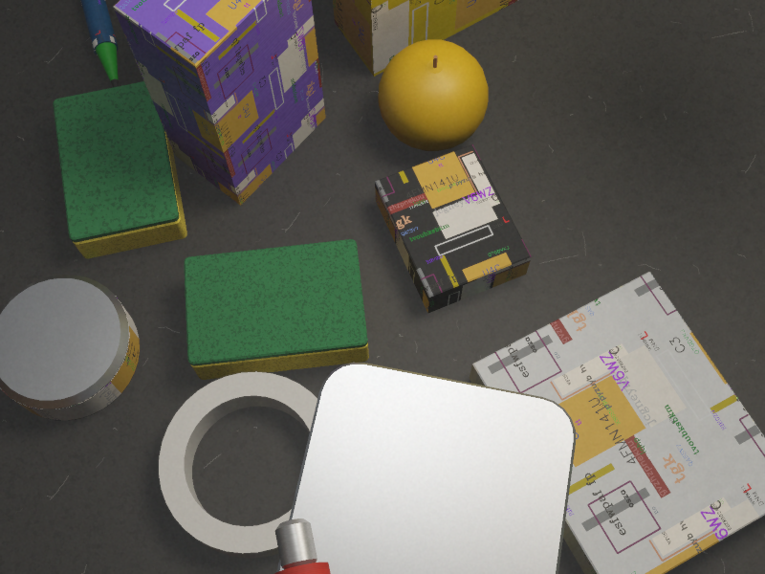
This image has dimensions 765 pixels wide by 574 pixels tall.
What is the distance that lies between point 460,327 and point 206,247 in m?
0.174

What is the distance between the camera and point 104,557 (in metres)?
0.568

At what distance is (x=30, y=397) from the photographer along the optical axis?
1.866ft

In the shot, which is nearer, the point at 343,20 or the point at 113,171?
the point at 113,171

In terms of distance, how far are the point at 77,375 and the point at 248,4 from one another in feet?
0.770

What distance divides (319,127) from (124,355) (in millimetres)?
208

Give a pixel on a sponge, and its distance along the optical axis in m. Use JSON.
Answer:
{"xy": [274, 309], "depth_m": 0.587}

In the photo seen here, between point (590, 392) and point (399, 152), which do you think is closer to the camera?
point (590, 392)

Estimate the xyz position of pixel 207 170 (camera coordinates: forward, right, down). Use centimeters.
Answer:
(64.1, -11.4, -7.6)

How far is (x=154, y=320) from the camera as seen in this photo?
62.3 centimetres

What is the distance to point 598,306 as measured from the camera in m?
0.590

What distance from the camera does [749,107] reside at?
26.62 inches

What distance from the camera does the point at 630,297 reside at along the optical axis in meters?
0.593

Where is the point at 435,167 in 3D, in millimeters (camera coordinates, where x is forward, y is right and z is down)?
(629, 34, -76)

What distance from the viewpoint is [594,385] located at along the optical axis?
57.2 cm

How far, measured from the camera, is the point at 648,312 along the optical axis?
1.931 feet

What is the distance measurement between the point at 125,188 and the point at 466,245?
0.219 meters

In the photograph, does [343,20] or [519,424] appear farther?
[343,20]
